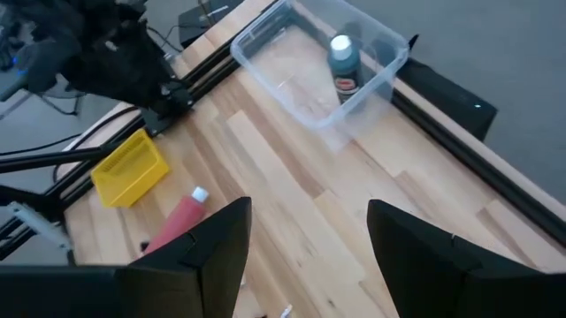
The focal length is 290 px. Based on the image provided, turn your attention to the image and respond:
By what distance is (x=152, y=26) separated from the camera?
2243mm

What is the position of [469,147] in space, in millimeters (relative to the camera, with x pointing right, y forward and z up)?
(292, 451, 22)

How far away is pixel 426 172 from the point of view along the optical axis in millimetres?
471

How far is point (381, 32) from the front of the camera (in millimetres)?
422

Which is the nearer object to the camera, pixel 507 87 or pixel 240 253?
pixel 240 253

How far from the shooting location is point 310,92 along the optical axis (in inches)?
23.60

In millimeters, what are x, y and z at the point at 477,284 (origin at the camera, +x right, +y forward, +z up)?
(37, 54, -24)

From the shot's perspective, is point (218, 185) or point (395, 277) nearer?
point (395, 277)

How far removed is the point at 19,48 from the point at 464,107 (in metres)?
1.374

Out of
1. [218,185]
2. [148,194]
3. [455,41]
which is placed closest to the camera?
[218,185]

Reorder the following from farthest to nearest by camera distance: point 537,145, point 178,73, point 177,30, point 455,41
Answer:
point 177,30 → point 455,41 → point 537,145 → point 178,73

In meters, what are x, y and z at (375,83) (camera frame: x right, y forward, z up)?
(0.124, 0.391, 0.106)

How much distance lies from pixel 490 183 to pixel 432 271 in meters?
0.456

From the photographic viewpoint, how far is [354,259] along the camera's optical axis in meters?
0.458

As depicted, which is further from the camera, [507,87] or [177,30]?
[177,30]

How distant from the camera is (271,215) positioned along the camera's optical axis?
1.732 ft

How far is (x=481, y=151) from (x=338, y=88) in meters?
0.246

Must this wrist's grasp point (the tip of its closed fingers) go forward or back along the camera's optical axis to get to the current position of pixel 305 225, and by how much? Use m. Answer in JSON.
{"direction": "forward", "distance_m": 0.393}

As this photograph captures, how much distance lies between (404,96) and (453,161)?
0.454 ft

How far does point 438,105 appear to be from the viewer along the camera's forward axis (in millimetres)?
857

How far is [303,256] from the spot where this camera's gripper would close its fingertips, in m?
0.401

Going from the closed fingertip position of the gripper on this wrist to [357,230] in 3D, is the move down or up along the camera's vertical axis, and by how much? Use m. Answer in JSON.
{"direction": "down", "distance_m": 0.097}

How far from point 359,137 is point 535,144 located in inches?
45.18

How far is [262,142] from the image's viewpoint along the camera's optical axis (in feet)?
1.941

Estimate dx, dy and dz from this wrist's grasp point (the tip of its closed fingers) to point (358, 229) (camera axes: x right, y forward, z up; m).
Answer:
(0.112, 0.364, -0.094)

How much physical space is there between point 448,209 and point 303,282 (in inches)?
10.05

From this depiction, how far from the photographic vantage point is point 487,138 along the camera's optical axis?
1.273 meters
